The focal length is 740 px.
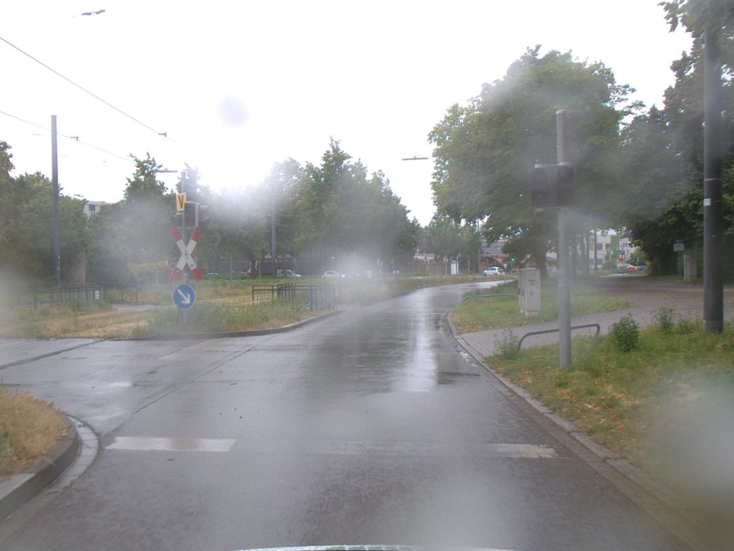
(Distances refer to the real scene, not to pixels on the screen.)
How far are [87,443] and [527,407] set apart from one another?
4836 millimetres

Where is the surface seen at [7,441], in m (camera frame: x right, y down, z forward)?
(-2.84, 1.25, 5.78)

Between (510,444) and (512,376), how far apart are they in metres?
4.02

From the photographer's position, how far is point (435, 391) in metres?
9.56

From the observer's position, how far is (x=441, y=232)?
75507 mm

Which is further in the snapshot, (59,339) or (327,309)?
(327,309)

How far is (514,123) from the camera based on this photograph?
122 ft

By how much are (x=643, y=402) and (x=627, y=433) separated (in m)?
0.92

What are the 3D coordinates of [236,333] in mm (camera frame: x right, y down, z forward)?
(-3131, 1314, 17643)

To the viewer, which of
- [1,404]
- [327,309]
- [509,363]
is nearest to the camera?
[1,404]

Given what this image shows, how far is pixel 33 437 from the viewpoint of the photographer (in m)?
5.84

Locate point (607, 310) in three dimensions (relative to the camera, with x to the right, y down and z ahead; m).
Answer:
(6.61, 0.92, 20.61)

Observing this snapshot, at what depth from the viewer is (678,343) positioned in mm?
11352

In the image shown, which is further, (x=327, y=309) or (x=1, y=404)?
(x=327, y=309)

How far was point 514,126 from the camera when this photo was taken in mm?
36961

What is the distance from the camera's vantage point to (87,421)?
288 inches

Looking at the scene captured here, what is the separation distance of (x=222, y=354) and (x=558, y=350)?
8918 millimetres

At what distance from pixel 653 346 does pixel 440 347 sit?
455 centimetres

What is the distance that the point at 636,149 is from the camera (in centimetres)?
3737

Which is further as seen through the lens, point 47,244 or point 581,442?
point 47,244

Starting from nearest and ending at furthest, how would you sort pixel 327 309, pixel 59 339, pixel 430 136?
1. pixel 59 339
2. pixel 327 309
3. pixel 430 136

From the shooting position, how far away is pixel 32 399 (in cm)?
745

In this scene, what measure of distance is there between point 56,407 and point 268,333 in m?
11.4
